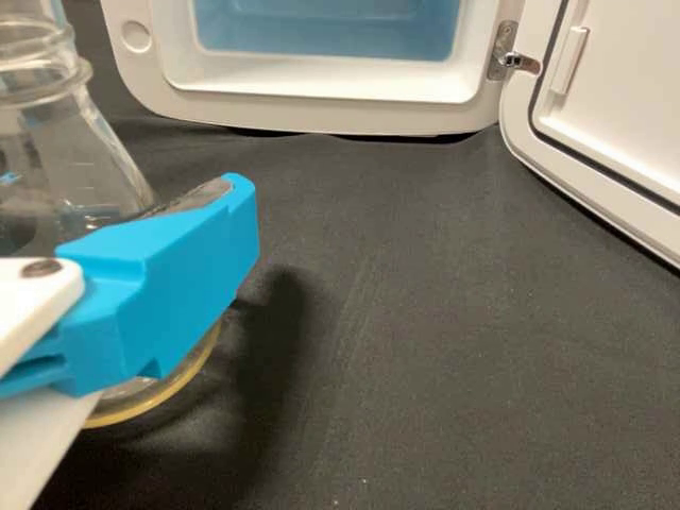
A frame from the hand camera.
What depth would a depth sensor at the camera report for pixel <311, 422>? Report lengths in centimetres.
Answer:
16.0
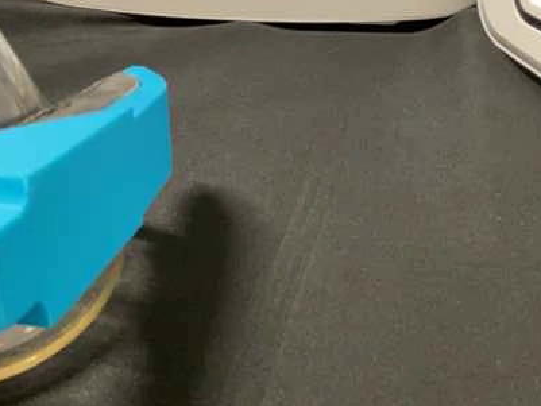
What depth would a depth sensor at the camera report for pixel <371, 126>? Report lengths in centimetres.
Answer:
25.3
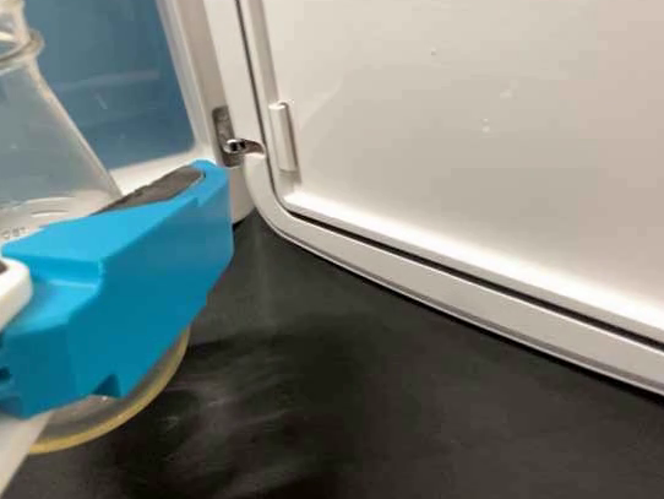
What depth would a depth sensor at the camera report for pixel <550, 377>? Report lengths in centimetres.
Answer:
20.8
